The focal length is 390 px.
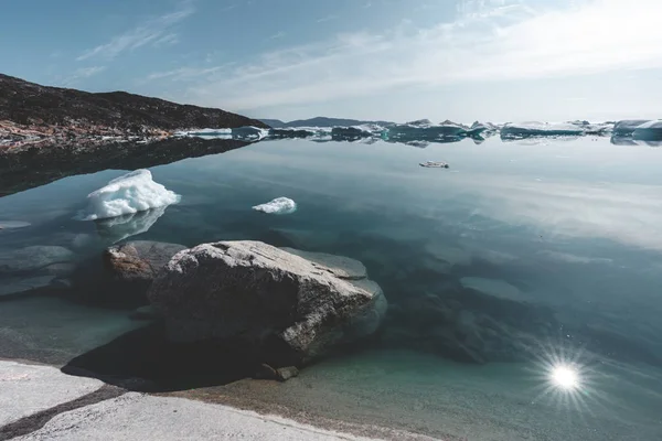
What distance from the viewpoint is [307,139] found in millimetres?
56906

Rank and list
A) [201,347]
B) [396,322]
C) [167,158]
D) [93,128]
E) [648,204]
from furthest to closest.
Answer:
1. [93,128]
2. [167,158]
3. [648,204]
4. [396,322]
5. [201,347]

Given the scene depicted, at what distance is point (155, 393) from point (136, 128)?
63436 mm

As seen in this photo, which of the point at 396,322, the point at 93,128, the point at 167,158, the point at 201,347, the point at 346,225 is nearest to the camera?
the point at 201,347

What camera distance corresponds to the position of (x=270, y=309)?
17.5 ft

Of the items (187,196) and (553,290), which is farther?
(187,196)

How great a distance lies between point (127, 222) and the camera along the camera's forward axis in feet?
37.7

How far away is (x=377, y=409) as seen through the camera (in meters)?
4.33

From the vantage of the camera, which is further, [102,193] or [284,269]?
[102,193]

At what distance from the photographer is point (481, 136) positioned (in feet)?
208

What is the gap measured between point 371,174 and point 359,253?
40.0 ft

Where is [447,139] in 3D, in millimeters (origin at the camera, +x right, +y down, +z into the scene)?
(17726, -12349, 58906)

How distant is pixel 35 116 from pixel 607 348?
60.3 m

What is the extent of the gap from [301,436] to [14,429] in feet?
8.35

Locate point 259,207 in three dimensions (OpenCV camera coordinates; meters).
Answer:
(-2.36, -0.42, 12.83)

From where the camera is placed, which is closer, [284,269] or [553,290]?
[284,269]

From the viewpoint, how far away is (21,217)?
39.7ft

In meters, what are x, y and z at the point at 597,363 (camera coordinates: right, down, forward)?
(3.66, 1.97, 5.32)

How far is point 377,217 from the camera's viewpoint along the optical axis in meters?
12.2

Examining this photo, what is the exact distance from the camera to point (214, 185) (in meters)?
17.5

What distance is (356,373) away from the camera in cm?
508

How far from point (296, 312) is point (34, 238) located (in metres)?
8.60

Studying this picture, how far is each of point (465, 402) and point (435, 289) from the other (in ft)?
10.3
